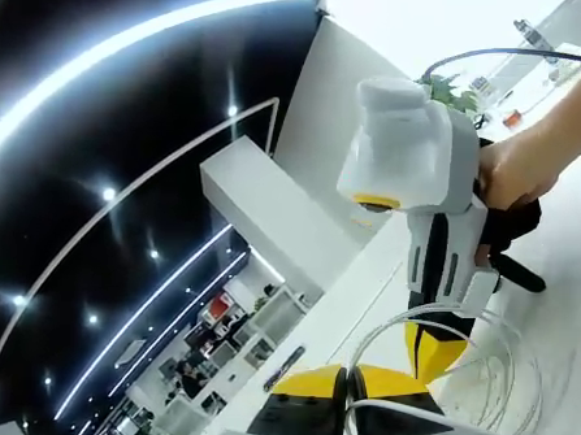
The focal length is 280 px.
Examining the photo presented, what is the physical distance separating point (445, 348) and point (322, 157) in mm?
3528

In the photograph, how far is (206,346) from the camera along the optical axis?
4.37 m

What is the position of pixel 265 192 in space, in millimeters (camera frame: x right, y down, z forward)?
(-288, -283, 3155)

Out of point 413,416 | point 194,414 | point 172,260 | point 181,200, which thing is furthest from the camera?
point 172,260

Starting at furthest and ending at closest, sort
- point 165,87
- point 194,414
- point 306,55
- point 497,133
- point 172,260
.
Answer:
point 172,260 > point 306,55 > point 165,87 > point 194,414 > point 497,133

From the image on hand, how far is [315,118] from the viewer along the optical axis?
3209mm

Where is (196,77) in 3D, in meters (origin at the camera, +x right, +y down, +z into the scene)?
(-0.961, -1.350, 2.314)

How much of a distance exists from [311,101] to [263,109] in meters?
0.70

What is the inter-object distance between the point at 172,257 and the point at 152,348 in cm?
207.9

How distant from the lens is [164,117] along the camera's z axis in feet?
7.95

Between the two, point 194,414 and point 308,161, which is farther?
point 308,161

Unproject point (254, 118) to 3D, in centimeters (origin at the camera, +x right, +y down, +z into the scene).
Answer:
(-51.7, -129.8, 346.0)

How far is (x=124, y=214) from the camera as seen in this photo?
116.29 inches

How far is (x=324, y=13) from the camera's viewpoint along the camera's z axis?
7.167 feet

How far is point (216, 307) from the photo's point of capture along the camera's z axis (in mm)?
4925

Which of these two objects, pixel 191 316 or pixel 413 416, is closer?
pixel 413 416

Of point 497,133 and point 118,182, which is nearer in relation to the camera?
point 497,133

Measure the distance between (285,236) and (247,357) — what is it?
134.3cm

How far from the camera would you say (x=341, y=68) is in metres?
2.48

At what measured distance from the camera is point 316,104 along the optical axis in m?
3.04

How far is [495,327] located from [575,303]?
0.07 meters

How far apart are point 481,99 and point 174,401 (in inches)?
104.01

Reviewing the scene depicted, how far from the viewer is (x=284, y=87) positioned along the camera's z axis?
10.726ft
